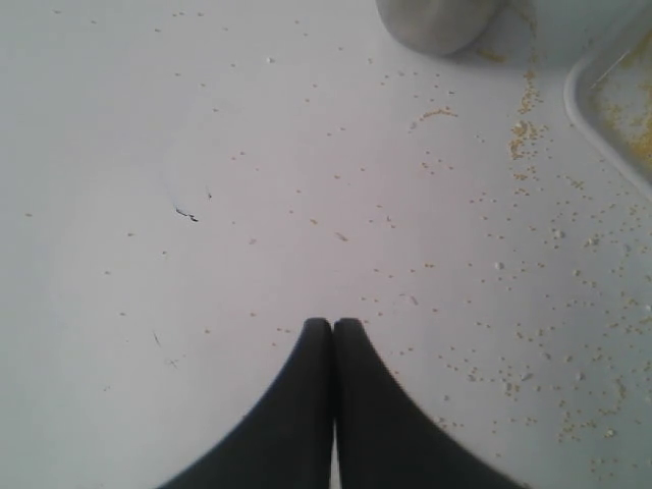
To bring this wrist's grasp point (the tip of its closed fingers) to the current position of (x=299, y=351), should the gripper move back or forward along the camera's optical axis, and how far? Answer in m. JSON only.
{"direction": "back", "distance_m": 0.022}

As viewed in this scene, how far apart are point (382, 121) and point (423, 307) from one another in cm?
11.2

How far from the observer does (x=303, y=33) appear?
1.015 feet

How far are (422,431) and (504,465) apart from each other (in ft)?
0.79

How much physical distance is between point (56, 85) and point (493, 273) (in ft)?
0.91

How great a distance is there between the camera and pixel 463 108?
30.7 centimetres

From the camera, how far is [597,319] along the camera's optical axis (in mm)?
290

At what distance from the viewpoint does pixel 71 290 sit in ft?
0.91

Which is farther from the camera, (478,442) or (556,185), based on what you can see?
(556,185)

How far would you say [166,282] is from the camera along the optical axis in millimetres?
279

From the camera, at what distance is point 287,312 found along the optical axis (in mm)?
280

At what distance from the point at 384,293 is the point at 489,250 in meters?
0.07

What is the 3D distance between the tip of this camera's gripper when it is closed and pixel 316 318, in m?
0.16

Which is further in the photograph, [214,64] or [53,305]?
[214,64]

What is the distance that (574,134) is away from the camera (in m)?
0.31

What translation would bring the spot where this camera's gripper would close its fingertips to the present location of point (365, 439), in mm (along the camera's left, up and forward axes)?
(-4, 2, -49)

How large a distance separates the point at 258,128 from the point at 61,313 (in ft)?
0.49

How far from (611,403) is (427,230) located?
0.14 metres

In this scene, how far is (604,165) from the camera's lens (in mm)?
305

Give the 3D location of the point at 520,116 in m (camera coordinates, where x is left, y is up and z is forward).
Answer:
(-0.119, 0.064, 0.308)

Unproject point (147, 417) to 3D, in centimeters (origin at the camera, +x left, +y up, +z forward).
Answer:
(9.4, -10.3, 26.7)

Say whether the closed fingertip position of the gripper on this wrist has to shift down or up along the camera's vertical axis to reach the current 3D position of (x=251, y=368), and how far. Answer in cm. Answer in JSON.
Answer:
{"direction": "down", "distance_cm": 4.8}

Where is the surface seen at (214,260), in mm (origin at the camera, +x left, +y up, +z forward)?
(62, -22, 283)

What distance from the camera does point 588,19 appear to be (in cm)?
32.1

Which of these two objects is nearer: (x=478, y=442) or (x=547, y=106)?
(x=478, y=442)
